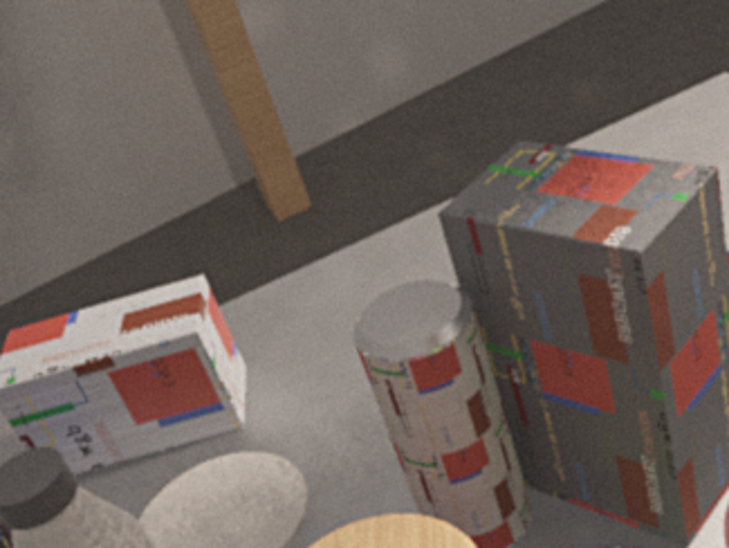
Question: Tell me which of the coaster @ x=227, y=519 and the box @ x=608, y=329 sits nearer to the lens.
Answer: the box

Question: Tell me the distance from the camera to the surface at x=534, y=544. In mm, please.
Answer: approx. 502 millimeters

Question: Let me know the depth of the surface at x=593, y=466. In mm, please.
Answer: approx. 485 millimeters

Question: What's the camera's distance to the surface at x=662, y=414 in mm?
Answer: approx. 431 millimeters

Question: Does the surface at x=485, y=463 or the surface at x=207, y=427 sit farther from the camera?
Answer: the surface at x=207, y=427

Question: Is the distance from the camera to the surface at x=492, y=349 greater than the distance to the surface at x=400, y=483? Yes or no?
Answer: no

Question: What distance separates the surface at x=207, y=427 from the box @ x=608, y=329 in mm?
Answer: approx. 298 millimeters

